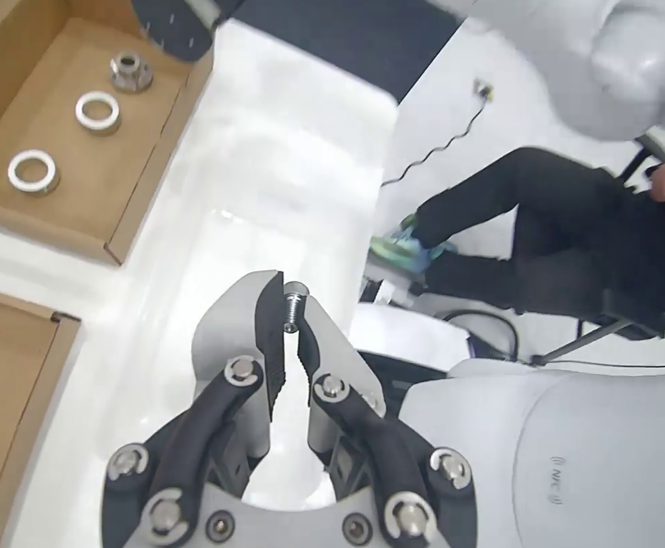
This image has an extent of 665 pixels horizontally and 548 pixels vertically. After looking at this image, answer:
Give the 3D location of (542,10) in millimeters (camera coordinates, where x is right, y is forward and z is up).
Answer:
(183, 302, 230)

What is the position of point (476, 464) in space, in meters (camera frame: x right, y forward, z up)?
(0.143, 0.317, -0.188)

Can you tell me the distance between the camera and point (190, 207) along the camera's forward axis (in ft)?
1.297

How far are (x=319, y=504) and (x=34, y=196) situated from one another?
493mm

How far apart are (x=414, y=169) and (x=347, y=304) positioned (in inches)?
48.58

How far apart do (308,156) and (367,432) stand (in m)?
0.452

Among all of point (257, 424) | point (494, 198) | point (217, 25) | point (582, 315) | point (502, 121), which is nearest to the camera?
point (257, 424)

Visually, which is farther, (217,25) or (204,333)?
(217,25)

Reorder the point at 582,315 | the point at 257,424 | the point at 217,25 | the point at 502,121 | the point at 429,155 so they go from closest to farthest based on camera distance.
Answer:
1. the point at 257,424
2. the point at 217,25
3. the point at 582,315
4. the point at 429,155
5. the point at 502,121

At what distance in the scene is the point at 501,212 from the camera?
110.8 cm

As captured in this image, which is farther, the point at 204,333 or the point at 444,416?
the point at 444,416

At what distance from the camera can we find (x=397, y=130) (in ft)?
5.040

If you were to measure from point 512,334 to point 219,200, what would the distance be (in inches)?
56.82

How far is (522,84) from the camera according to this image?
2.001m

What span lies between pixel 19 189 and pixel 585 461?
1.978 feet

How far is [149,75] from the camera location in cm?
40.6

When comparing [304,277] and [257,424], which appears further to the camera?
[304,277]

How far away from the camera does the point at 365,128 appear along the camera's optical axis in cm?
52.7

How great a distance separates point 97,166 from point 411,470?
45.7cm

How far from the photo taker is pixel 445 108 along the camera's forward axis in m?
1.694

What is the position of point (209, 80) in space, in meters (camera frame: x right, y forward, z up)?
(-0.172, 0.451, 0.274)

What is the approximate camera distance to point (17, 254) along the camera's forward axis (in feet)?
1.009

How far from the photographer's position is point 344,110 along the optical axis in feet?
1.711
